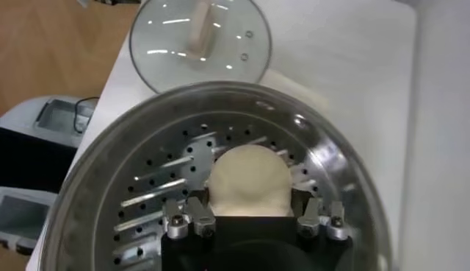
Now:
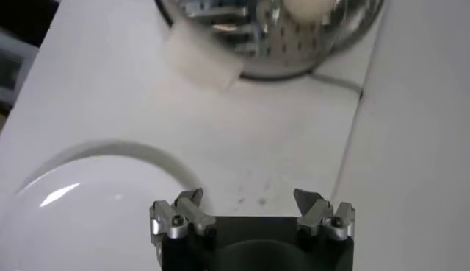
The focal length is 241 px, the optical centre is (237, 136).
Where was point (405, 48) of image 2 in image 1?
[445, 227]
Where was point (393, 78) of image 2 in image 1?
out of view
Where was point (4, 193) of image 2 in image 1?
out of view
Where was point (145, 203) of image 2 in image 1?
out of view
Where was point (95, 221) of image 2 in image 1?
out of view
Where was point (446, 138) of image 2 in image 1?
out of view
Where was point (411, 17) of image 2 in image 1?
[442, 178]
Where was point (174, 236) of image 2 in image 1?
on the gripper
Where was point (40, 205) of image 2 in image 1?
out of view
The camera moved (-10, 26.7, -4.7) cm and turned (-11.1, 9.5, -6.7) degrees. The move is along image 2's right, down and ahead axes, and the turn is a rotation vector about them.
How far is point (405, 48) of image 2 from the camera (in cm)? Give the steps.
Same point in image 1: (445, 227)
Lens distortion: small
Without the rotation = (445, 227) rotated by (11.1, -9.5, 6.7) degrees = (368, 187)
Parallax in y = 187 − 48 = 139 px
Pixels from centre = 187 − 136 = 51 px
Depth = (focal length × move down − pixels from centre × move ahead) / parallax = (241 × 26.7 − 51 × (-4.7)) / 139 = (6434.7 − (-239.7)) / 139 = 6674.4 / 139 = 48.0 cm
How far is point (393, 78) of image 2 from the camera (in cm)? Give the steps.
Same point in image 1: out of view, so can't triangulate
Depth ≈ 47.3 cm
